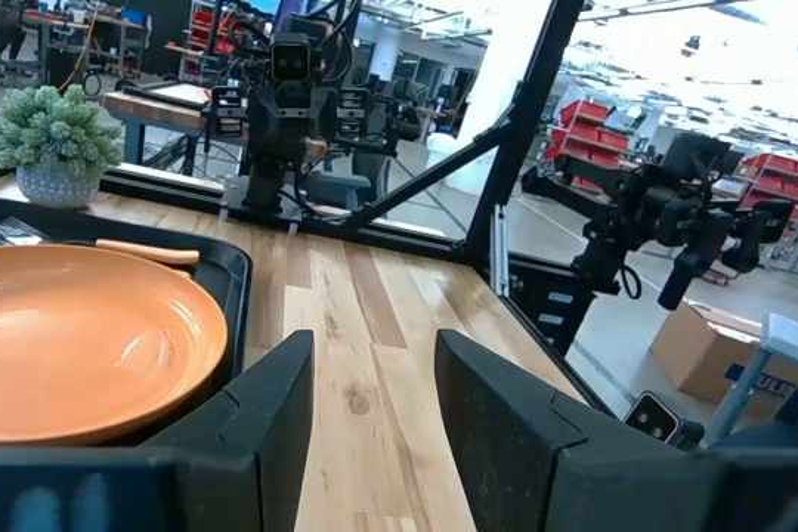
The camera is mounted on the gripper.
> Given the gripper's current pointing direction, how far ahead of the fingertips is the plate at (40, 345)? [cm]
The gripper's remaining advance to be level with the plate at (40, 345) is 22.5 centimetres.
> To grab the plate at (40, 345), do I steer left or right?
Relative to the end effector, the plate at (40, 345) falls on the left.
